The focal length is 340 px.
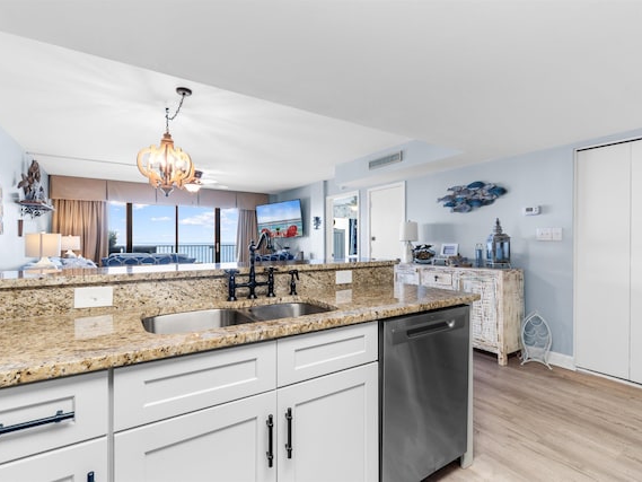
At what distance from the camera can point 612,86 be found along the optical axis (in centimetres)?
206

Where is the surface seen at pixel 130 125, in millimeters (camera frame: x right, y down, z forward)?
(-1960, -1182, 3436)

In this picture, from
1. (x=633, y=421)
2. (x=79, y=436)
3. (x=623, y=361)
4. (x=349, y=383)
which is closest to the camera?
(x=79, y=436)

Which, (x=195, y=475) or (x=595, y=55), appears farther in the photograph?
(x=595, y=55)

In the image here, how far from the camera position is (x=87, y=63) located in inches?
87.5

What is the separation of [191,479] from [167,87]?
2574 millimetres

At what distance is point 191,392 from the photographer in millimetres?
1029

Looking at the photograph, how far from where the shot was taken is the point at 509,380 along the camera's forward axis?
2.94 metres

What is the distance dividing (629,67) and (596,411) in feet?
7.41

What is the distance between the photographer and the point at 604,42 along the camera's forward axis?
1.62m

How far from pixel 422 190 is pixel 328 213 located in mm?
2189

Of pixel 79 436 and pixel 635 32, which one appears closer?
pixel 79 436

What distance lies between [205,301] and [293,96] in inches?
55.4

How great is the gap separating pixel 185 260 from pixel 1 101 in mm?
3458

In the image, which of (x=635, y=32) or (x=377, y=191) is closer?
(x=635, y=32)

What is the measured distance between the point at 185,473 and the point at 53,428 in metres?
0.40

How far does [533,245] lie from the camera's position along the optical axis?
3.52 m

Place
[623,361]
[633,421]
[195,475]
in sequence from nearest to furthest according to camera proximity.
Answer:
[195,475], [633,421], [623,361]

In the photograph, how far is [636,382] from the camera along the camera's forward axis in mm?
2877

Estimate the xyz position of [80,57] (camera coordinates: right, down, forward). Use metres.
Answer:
(-1.53, -1.17, 2.13)

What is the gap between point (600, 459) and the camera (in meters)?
1.88

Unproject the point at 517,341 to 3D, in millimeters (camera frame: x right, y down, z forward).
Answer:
(2014, 1031, 3471)

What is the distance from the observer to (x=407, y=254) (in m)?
4.43
